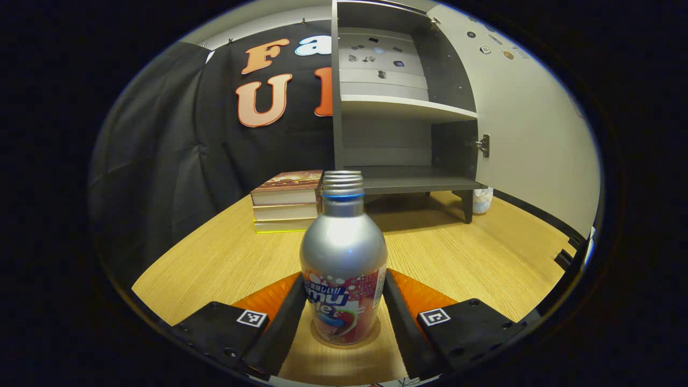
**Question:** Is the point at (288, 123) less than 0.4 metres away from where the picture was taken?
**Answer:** no

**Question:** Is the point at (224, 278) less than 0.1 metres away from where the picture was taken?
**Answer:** no

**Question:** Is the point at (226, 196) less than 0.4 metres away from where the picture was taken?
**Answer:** no

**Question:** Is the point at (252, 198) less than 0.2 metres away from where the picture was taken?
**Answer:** no

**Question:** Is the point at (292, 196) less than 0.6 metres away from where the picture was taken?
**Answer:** yes

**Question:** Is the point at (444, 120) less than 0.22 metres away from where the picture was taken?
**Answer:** no

